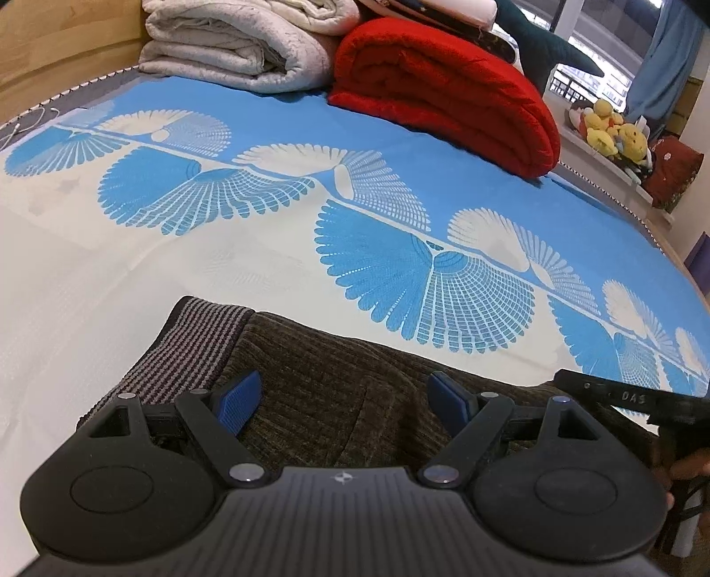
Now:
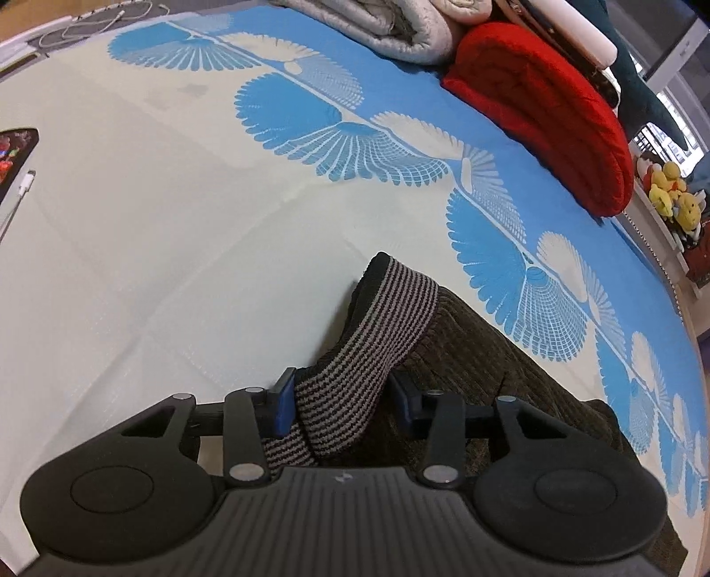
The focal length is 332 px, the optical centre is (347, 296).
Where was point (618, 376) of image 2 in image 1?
[593, 337]
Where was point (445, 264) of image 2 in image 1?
[311, 282]
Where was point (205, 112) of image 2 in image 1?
[72, 206]
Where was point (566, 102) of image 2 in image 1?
[455, 73]
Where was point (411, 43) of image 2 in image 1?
[285, 72]
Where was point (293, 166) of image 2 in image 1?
[141, 233]
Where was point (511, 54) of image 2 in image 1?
[383, 46]
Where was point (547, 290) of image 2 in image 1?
[467, 272]
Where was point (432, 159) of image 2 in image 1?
[296, 178]
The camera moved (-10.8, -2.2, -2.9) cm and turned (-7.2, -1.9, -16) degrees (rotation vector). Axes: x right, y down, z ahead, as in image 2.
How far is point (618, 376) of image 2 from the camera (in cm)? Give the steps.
Match in image 1: (593, 337)
Lens distortion: too large to triangulate
Estimated depth ~ 37.6 cm
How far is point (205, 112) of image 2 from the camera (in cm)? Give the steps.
Match in image 1: (72, 206)
Lens distortion: too large to triangulate
Estimated depth ~ 28.3 cm
